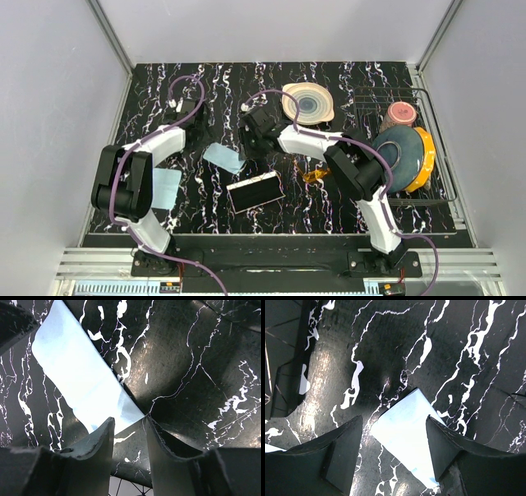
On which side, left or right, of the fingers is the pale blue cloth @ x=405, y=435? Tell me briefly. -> Going by the photo, right.
